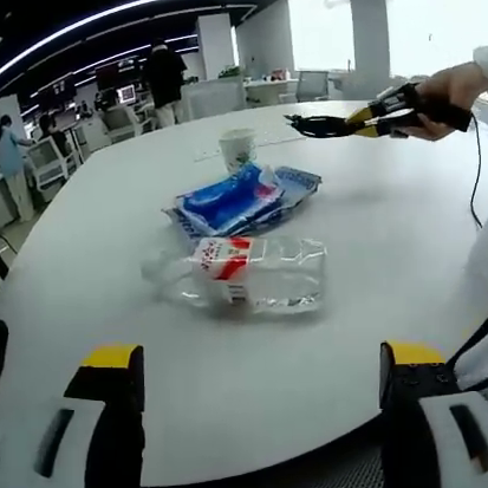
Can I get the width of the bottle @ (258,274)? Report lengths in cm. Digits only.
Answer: 5.8
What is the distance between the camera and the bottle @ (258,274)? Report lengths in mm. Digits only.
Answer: 194
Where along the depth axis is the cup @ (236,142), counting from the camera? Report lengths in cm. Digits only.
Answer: 38.6
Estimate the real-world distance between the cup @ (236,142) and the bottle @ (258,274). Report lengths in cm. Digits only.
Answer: 26.9
